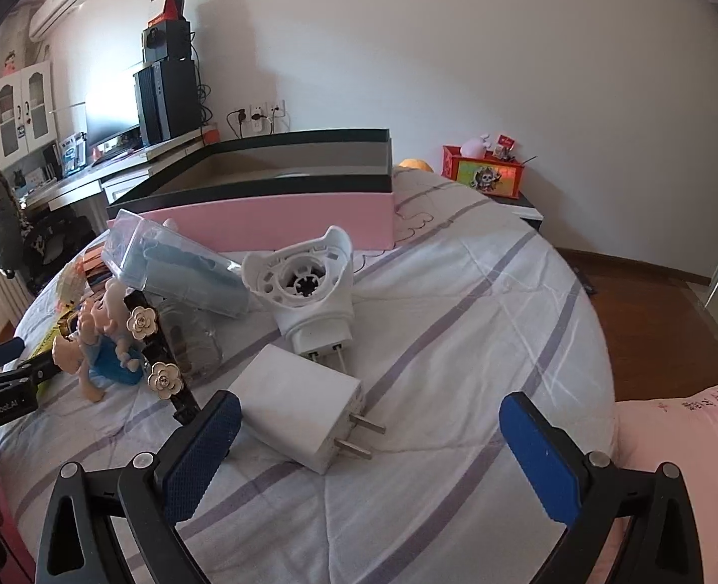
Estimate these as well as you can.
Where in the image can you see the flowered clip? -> (157, 360)
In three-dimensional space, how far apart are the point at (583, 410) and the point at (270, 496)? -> roughly 144 millimetres
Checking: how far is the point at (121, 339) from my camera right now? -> 130 millimetres.
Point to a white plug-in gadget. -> (309, 284)
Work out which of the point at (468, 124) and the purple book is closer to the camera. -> There isn't a purple book in this view.
